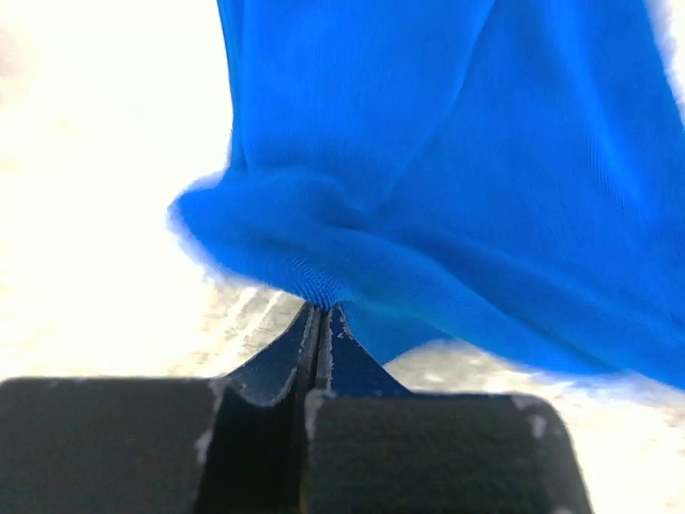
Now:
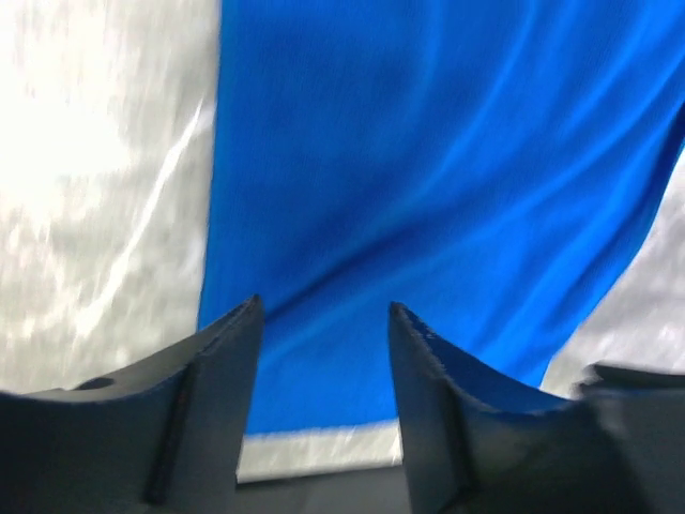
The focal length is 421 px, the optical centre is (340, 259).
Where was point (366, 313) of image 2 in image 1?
out of view
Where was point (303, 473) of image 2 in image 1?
out of view
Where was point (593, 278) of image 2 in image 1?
out of view
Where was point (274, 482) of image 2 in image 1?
out of view
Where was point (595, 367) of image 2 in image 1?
out of view
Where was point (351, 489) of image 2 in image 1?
out of view
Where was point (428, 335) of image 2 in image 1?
on the gripper
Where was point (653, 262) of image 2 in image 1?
out of view
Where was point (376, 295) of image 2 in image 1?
out of view
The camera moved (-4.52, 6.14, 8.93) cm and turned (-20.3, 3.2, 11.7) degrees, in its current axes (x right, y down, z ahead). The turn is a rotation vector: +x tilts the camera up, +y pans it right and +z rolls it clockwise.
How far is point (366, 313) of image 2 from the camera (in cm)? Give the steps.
In image 1: out of view, so can't triangulate
Estimated depth ≈ 23.1 cm
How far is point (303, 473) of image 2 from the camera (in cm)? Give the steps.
In image 1: out of view, so can't triangulate
Estimated depth ≈ 28.9 cm
